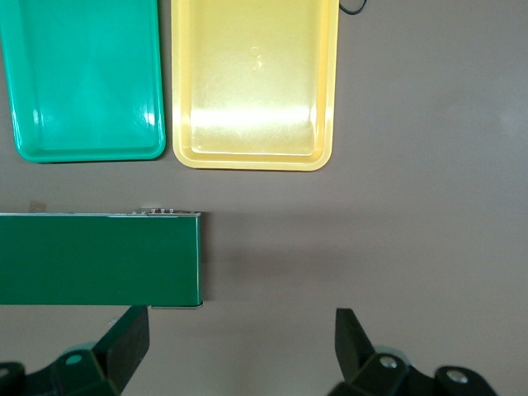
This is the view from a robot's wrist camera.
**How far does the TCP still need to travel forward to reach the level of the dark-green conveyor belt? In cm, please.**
34.3 cm.

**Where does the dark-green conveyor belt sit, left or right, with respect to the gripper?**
Left.

